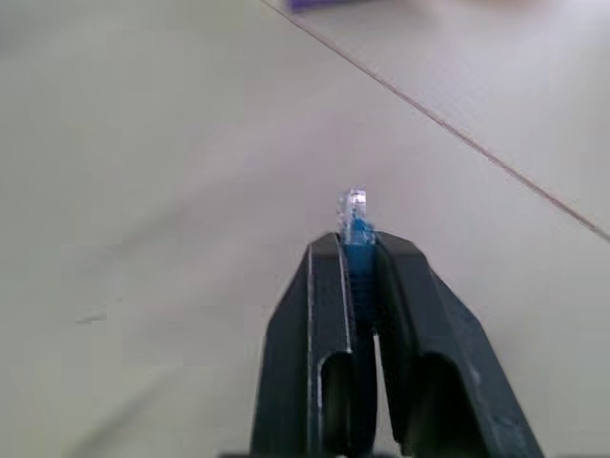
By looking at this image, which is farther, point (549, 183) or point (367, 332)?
point (549, 183)

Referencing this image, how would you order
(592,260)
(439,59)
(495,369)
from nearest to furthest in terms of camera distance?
(495,369) < (592,260) < (439,59)

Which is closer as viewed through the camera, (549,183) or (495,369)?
(495,369)

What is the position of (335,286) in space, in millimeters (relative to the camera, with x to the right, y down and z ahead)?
(7, 11, 69)

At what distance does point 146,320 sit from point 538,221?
0.175 metres

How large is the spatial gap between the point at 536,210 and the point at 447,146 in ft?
0.170

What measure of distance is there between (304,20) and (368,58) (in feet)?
0.170

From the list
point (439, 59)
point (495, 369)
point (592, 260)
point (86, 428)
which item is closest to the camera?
point (495, 369)

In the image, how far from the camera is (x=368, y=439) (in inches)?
2.64

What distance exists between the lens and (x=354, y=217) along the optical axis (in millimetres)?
93

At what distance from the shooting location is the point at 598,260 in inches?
6.50

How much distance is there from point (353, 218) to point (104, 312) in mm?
102

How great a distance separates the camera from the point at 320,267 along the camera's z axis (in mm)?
74

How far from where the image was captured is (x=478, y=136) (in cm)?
19.8

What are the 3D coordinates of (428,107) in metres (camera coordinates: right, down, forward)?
(0.071, -0.067, 0.206)

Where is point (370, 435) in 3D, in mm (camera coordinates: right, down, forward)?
(13, 38, 68)

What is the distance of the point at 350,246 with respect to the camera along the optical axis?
0.085m

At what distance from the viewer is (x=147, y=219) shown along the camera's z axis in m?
0.158

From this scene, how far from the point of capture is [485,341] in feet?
0.204

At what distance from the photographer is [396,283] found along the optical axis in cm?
7.0

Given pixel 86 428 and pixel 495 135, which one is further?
pixel 495 135

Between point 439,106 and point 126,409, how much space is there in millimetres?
204

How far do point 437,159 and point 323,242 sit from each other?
0.127 m
